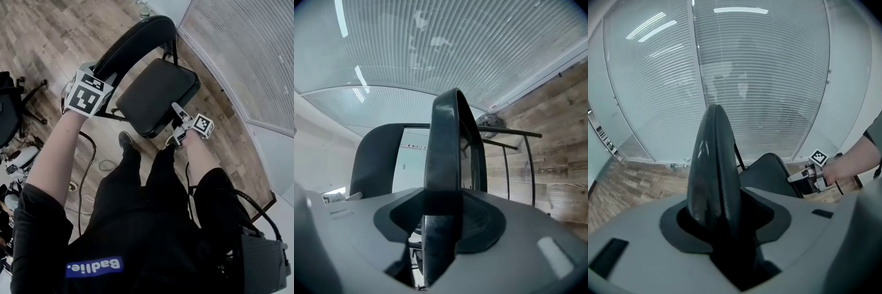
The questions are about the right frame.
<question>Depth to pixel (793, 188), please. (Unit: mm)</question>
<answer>Roughly 289 mm.</answer>
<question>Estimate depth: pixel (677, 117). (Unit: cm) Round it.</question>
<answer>Somewhere near 70 cm.</answer>
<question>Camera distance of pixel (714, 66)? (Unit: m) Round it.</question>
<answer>0.47 m.</answer>
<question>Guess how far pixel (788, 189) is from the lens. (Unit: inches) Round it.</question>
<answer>The depth is 11 in.</answer>
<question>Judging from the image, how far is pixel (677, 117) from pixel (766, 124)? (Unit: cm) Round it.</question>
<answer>Close to 86 cm.</answer>
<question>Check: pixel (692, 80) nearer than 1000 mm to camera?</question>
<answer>yes</answer>
